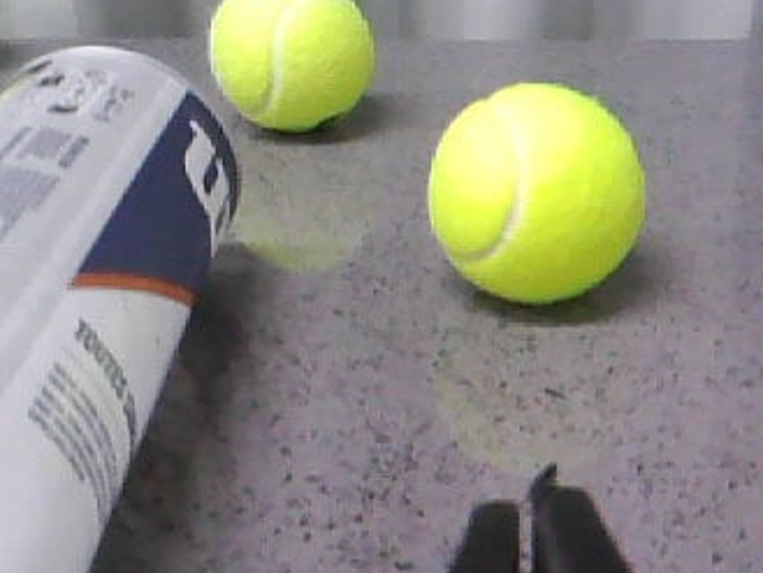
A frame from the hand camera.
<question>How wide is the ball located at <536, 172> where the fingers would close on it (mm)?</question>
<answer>65 millimetres</answer>
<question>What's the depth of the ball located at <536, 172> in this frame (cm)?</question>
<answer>32.2 centimetres</answer>
